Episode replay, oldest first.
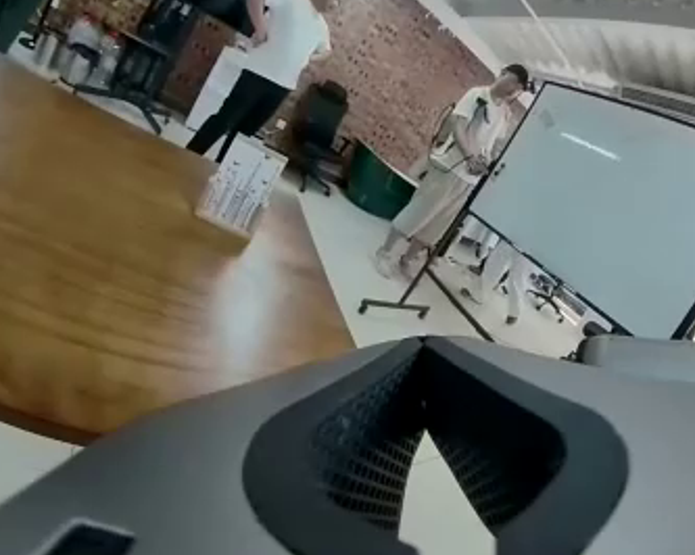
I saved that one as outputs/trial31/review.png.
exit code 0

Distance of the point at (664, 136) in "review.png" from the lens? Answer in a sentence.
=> The point at (664, 136) in "review.png" sits 0.77 metres from the camera.
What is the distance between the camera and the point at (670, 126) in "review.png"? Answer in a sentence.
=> Along the camera's viewing axis, the point at (670, 126) in "review.png" is 0.74 metres out.
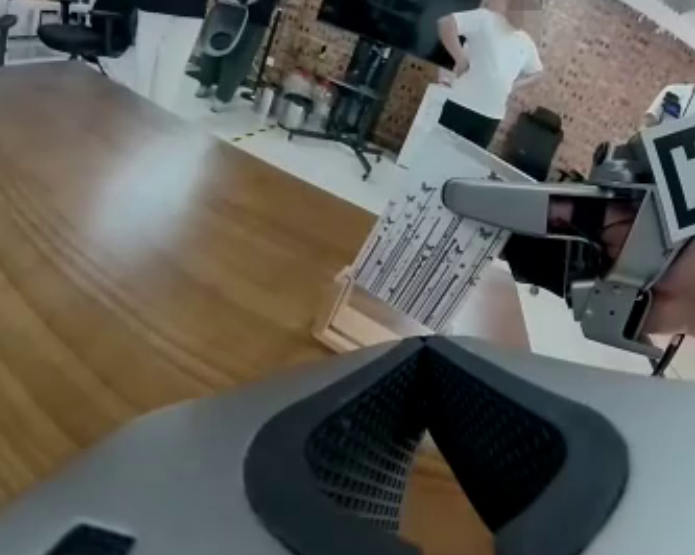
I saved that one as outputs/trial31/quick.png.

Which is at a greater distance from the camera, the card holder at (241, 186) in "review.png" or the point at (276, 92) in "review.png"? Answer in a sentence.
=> Comparing how far the card holder at (241, 186) in "review.png" and the point at (276, 92) in "review.png" are from the camera, the farther is the point at (276, 92) in "review.png".
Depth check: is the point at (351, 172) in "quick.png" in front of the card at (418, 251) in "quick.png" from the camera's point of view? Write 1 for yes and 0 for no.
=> 0
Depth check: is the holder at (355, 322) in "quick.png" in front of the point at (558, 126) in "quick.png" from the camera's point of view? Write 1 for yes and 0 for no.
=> 1
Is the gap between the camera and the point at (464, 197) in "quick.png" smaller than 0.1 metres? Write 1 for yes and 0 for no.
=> 0
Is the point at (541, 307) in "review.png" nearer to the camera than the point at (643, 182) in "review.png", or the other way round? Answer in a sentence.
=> Of the point at (643, 182) in "review.png" and the point at (541, 307) in "review.png", nearest the camera position is the point at (643, 182) in "review.png".
